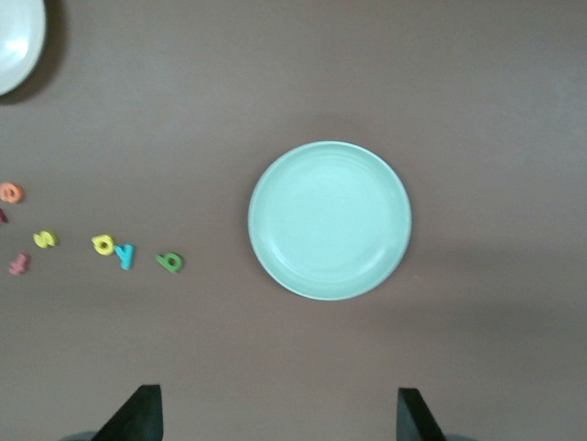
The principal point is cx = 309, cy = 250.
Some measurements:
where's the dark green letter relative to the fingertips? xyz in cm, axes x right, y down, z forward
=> (-17.7, -4.6, 37.5)
